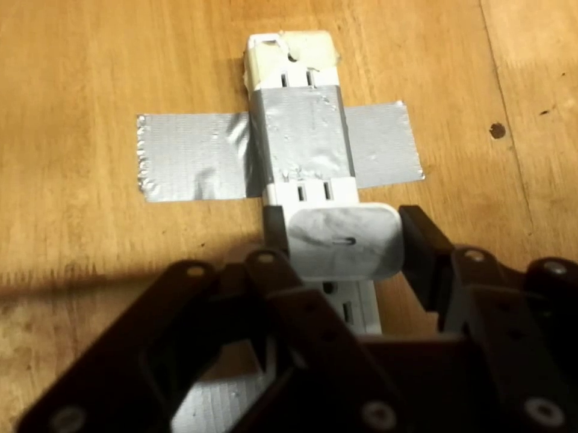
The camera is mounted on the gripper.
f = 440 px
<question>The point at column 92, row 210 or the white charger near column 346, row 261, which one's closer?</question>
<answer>white charger near column 346, row 261</answer>
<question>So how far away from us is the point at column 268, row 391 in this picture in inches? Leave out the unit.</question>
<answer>3.3</answer>
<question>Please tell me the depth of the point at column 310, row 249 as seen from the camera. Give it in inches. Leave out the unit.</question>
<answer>6.5</answer>
